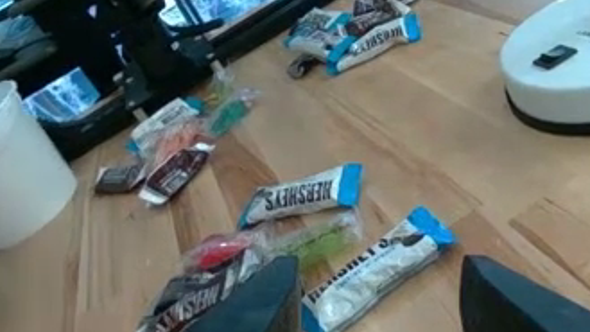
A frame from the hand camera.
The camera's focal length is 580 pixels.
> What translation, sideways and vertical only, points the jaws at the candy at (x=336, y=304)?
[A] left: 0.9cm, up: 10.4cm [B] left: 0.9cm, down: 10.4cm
B
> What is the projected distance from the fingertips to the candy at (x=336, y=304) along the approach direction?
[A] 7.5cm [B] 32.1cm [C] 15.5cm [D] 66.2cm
C
